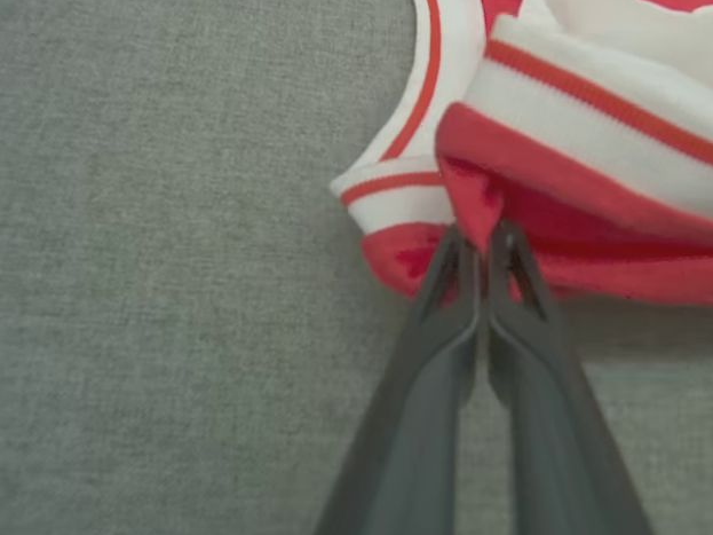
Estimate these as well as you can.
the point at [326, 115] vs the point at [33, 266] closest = point at [33, 266]
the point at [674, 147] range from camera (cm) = 8.8
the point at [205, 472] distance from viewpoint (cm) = 12.3
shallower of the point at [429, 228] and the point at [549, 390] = point at [549, 390]
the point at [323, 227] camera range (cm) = 14.2
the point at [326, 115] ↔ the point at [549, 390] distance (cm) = 10.9
